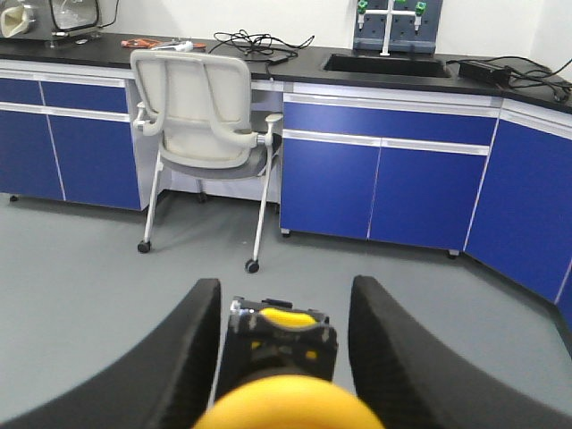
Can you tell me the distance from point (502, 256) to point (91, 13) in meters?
2.241

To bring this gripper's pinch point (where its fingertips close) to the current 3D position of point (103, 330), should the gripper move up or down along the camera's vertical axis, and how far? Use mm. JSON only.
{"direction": "down", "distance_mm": 410}

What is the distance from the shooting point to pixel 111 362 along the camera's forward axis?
4.586 feet

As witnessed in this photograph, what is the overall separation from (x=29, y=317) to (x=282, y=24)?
69.69 inches

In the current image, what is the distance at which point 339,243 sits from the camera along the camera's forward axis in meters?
2.071

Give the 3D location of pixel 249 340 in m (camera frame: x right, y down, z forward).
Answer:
(-0.008, 0.031, 0.100)

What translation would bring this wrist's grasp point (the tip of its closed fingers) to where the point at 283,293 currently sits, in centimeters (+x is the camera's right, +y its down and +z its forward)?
(-0.2, 33.0, 160.2)

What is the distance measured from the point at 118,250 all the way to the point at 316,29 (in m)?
1.465

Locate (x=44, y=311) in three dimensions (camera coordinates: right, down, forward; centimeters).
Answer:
(-85.6, 39.4, 159.5)

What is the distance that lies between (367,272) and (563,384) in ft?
2.494

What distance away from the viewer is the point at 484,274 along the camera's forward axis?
185.0 centimetres

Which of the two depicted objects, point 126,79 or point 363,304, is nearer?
point 363,304

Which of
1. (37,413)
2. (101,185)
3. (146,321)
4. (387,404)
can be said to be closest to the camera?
(37,413)

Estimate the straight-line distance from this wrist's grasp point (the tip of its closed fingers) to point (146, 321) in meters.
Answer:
1.575

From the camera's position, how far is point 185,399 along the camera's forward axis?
3.23 inches

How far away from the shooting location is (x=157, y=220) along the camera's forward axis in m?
2.211

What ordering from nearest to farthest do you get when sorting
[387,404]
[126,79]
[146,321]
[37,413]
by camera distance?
[37,413], [387,404], [146,321], [126,79]

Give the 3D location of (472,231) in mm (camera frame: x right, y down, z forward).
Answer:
(778, 124, 1839)

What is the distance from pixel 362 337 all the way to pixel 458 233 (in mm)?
1908

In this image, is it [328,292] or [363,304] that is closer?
[363,304]

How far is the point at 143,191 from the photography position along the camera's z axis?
6.958ft

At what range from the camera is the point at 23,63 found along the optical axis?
6.215 feet

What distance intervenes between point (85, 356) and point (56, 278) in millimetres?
476

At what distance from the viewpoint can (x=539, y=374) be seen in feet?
4.614

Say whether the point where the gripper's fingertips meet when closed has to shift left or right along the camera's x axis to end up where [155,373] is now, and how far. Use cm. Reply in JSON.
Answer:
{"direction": "left", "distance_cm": 2.1}

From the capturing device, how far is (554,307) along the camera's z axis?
5.465 feet

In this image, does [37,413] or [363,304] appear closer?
[37,413]
